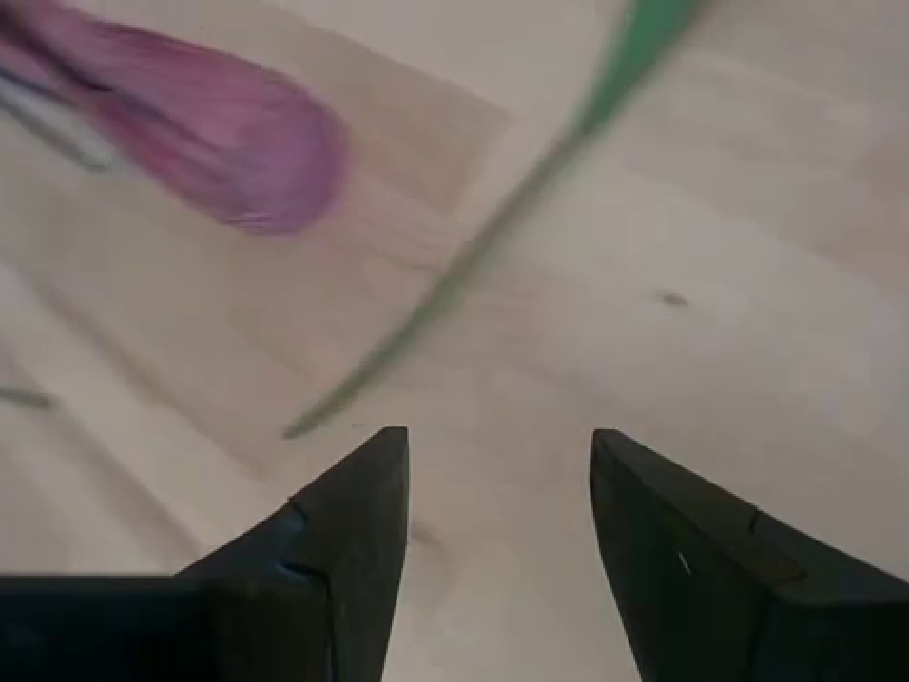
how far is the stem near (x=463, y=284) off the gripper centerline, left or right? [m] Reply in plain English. 0.004 m to the left, roughly.
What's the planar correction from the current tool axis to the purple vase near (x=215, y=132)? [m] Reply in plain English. Shift 0.095 m to the left and 0.050 m up.
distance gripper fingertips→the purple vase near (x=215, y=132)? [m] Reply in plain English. My estimate: 0.176 m.
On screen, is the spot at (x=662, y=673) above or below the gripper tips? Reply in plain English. In the image, the spot at (x=662, y=673) is below the gripper tips.
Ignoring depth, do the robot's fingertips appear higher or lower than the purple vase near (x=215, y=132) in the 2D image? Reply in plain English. In the 2D image, the robot's fingertips appear lower than the purple vase near (x=215, y=132).
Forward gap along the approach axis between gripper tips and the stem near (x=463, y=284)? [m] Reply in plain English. Estimated 0.140 m.
